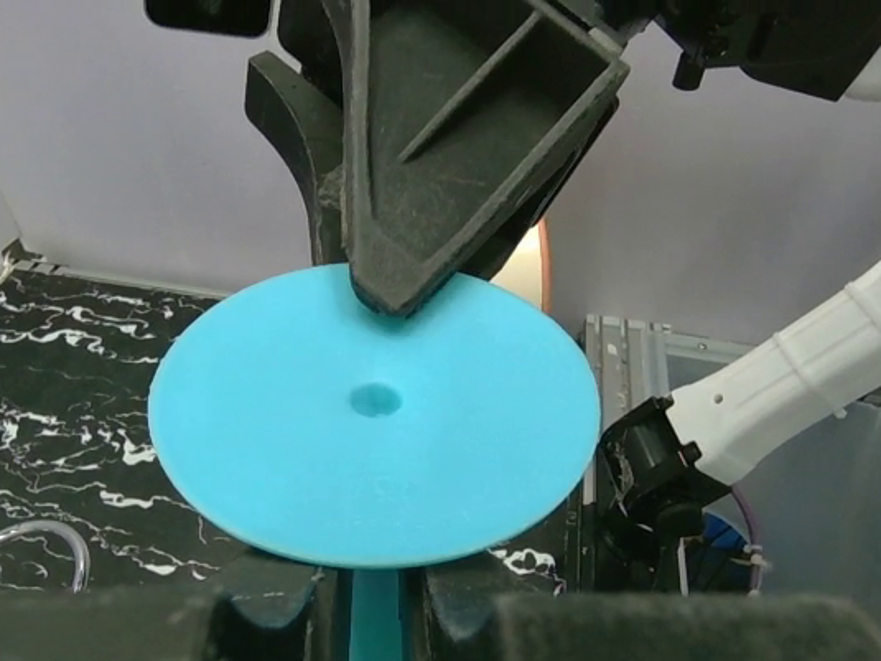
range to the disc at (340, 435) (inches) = 4.2
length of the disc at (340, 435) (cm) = 7.5
